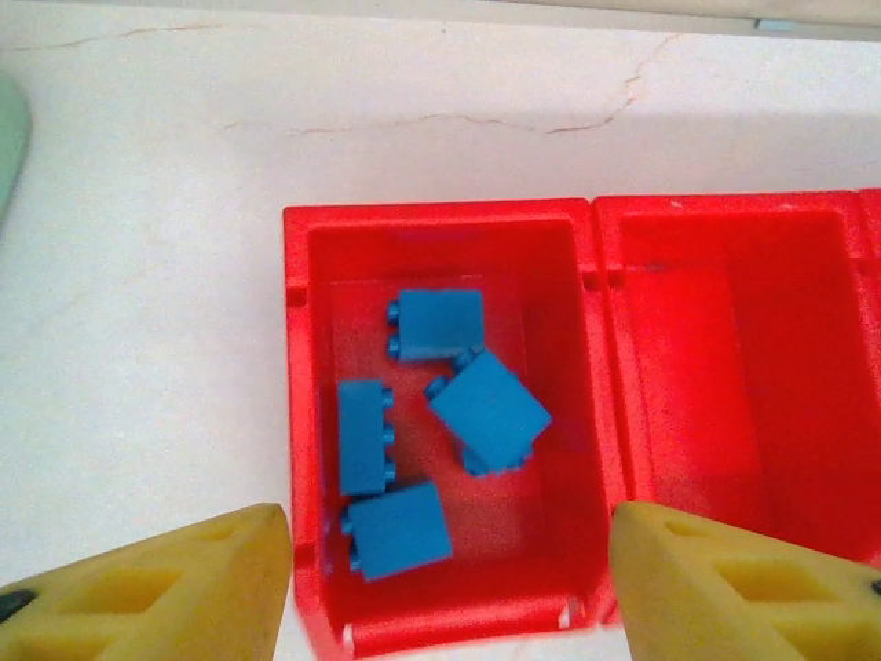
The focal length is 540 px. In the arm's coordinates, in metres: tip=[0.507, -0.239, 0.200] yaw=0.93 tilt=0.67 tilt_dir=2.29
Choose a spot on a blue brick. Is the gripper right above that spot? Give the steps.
Blue brick: at (438, 322)
Going straight down, the gripper lands at: (397, 477)
Error right in the picture ~ 0.018 m
Error up in the picture ~ 0.067 m
Picture right, in the arm's axes = (cos(yaw), sin(yaw)) = (cos(0.93), sin(0.93)) = (0.598, 0.802)
Picture up, in the arm's axes = (-sin(yaw), cos(yaw)) = (-0.802, 0.598)
Move = error right * picture right + error up * picture up = 0.018 * (0.598, 0.802) + 0.067 * (-0.802, 0.598) = (-0.043, 0.055) m
Goal = tip + move = (0.507, -0.239) + (-0.043, 0.055) = (0.464, -0.184) m
Distance to move = sqrt((-0.043)**2 + 0.055**2) = 0.070 m
Lined up (within 0.02 m)? 0.070 >= 0.02, so no
